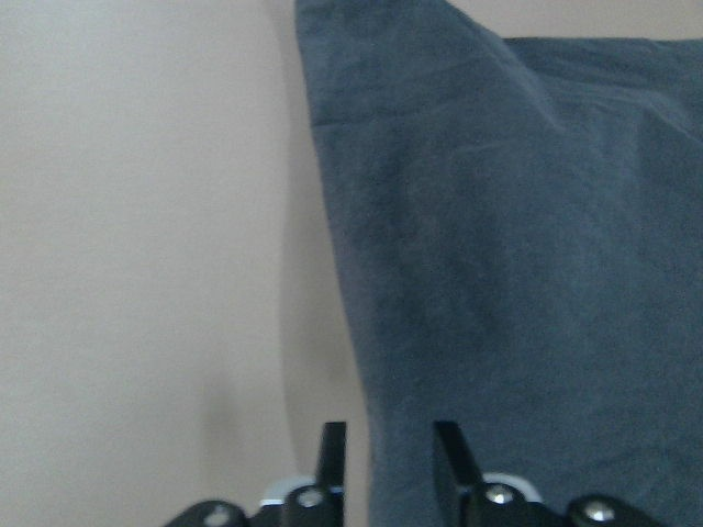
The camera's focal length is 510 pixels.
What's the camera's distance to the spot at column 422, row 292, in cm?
about 20.3 cm

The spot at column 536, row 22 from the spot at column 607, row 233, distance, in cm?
about 11.1 cm

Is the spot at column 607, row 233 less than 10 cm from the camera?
no

